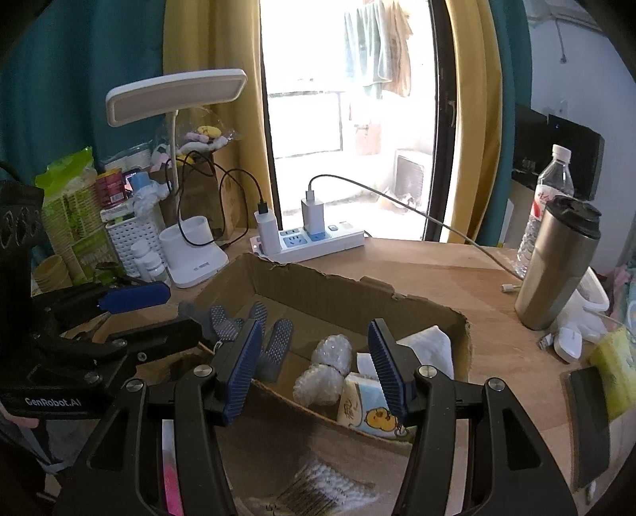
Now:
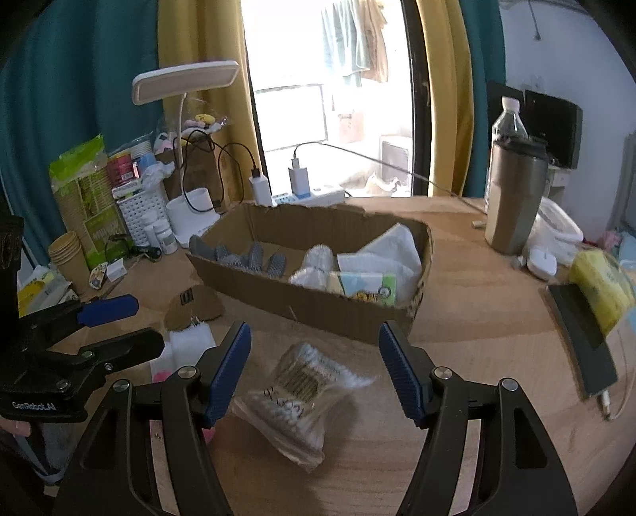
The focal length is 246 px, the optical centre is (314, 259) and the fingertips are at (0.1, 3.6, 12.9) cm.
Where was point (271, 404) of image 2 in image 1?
out of view
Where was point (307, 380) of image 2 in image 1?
[312, 504]
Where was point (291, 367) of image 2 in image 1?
[295, 486]
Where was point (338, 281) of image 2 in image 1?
[355, 392]
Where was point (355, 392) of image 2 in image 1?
[361, 510]
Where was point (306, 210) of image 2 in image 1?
[321, 278]
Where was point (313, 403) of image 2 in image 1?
out of view
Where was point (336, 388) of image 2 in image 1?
[342, 511]
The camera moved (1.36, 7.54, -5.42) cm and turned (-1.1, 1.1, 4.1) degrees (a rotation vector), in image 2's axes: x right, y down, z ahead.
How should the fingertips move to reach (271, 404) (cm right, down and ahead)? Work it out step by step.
Match in image 1: out of view, so can't triangulate
Depth: about 14.9 cm
Right of the camera: about -3.0 cm
Down from the camera: about 10.2 cm
From the fingertips = (right, down, depth) - fingertips = (-3.0, 10.2, 14.9) - (0.1, 3.6, 12.9) = (-3.1, 6.6, 2.0) cm
Between the fingers? no
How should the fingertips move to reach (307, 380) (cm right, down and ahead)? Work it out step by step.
Match in image 1: (312, 504)
Lens distortion: too large to triangulate
Depth: about 16.0 cm
Right of the camera: about -0.5 cm
Down from the camera: about 8.7 cm
From the fingertips = (right, down, depth) - fingertips = (-0.5, 8.7, 16.0) - (0.1, 3.6, 12.9) = (-0.6, 5.1, 3.1) cm
Between the fingers? no
